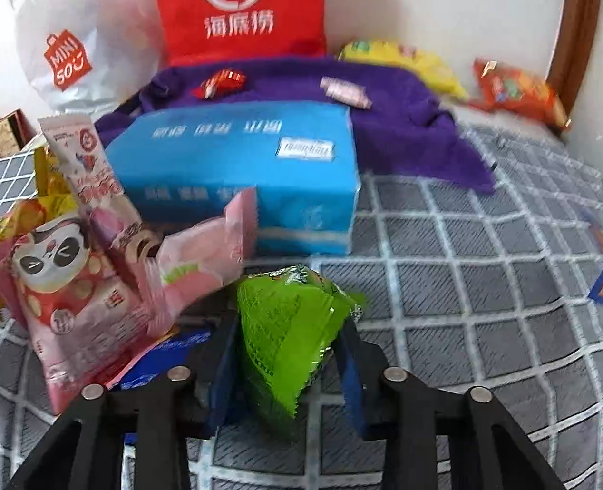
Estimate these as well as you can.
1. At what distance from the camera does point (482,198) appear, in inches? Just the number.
8.0
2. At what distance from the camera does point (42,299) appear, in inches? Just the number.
3.2
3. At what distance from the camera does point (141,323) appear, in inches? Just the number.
4.5
